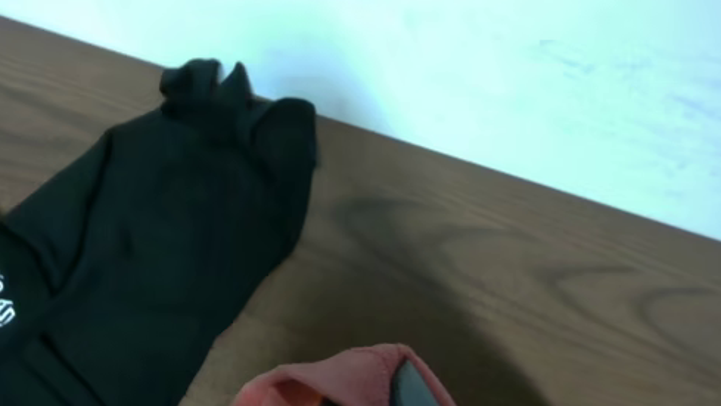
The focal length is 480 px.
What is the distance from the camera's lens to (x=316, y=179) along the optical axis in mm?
435

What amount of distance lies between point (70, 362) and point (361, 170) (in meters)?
0.27

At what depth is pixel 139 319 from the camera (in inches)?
12.98

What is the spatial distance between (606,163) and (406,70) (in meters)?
0.21

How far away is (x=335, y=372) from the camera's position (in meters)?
0.08

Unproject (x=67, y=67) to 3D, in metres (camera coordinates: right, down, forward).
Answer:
(-0.268, -0.124, 0.447)

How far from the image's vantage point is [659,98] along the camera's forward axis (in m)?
0.37

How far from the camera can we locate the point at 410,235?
0.42 m

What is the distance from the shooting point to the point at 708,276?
0.46m

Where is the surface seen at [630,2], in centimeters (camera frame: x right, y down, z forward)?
(18.1, -13.4, 31.4)

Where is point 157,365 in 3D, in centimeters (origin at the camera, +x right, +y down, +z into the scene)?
(-13.5, 10.8, 32.1)

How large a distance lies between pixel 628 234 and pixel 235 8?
425mm

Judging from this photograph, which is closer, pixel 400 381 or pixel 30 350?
pixel 400 381

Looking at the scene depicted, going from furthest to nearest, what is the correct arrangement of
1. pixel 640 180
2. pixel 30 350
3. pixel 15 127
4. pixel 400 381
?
pixel 640 180, pixel 15 127, pixel 30 350, pixel 400 381

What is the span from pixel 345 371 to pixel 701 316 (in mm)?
488

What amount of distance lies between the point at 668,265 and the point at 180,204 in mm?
457

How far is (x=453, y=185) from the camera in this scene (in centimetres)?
46.1

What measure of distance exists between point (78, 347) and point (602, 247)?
446mm

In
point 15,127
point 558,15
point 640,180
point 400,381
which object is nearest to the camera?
point 400,381

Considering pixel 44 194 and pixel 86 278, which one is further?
pixel 44 194

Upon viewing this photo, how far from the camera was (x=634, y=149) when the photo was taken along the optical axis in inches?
16.39

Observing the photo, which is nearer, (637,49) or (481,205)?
(637,49)

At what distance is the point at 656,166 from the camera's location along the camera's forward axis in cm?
42.6
